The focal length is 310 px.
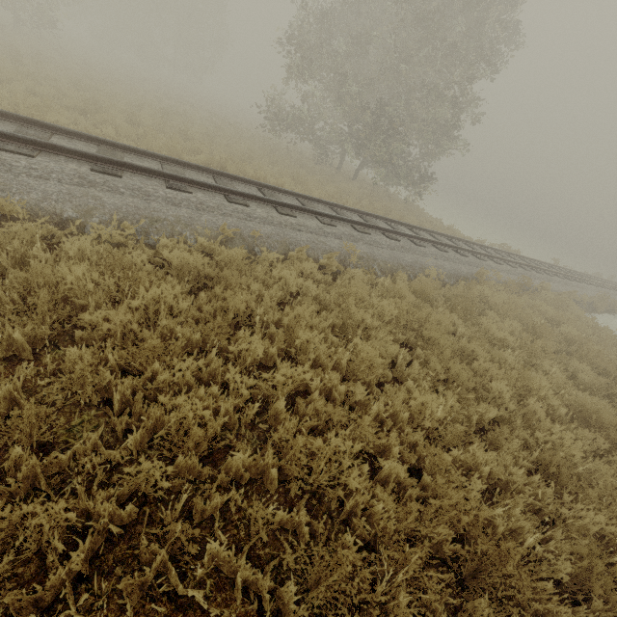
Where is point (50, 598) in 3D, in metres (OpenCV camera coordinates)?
(-1.62, 1.82, 1.93)

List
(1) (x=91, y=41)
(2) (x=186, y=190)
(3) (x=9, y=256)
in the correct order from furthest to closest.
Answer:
(1) (x=91, y=41), (2) (x=186, y=190), (3) (x=9, y=256)

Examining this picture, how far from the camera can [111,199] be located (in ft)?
19.0

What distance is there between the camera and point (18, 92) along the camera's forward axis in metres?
9.91

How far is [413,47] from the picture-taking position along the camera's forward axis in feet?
53.5

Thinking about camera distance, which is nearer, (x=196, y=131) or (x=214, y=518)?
(x=214, y=518)

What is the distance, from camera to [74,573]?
209cm

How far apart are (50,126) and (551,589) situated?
436 inches

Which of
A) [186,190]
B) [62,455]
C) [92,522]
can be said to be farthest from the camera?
[186,190]

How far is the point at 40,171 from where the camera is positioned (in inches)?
217

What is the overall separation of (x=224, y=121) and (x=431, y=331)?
23100 millimetres

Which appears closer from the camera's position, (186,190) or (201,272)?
(201,272)

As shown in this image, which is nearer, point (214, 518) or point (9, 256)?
point (214, 518)

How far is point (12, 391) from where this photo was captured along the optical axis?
8.87ft

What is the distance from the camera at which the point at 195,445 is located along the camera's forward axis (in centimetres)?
288

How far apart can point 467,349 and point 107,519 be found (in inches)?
262

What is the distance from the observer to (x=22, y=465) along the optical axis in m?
2.34

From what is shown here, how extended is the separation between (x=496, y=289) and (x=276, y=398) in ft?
33.3

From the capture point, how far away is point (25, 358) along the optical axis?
3.21 metres

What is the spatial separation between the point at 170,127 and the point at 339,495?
17944 mm

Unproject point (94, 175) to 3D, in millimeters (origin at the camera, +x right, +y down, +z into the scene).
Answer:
(-4180, -2595, 6039)

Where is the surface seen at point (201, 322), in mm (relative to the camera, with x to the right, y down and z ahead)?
(-1499, 195, 4301)
